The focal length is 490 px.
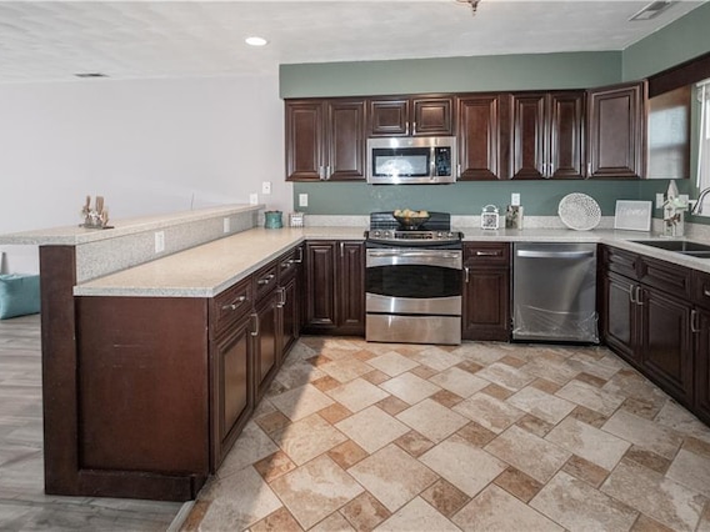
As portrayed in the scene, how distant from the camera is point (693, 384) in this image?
2.69 meters

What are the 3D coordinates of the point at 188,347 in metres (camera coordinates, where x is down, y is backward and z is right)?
(0.33, -1.99, -0.68)

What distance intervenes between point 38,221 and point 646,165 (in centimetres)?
593

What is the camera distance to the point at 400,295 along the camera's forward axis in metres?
4.00

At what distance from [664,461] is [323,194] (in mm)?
3431

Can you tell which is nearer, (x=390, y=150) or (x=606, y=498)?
(x=606, y=498)

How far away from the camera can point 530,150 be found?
13.6 ft

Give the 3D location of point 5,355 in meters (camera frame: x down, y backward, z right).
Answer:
(0.70, -3.83, -2.73)

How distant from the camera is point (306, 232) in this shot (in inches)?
165

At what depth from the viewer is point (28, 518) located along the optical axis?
6.23 ft

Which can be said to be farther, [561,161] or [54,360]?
[561,161]

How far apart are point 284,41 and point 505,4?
1.66 metres

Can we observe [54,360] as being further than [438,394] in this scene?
No

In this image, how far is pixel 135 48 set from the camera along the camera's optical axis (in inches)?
157

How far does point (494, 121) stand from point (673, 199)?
4.81ft

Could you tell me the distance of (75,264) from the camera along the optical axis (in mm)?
1976

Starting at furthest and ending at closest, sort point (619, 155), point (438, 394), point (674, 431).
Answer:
point (619, 155), point (438, 394), point (674, 431)

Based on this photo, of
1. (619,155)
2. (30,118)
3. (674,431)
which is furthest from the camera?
(30,118)

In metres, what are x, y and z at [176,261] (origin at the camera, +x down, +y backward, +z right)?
(-0.02, -2.62, -0.95)

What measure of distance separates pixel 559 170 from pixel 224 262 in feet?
9.73

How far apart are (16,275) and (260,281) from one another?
156 inches

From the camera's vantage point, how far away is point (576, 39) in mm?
3863

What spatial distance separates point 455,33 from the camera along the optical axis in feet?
12.1
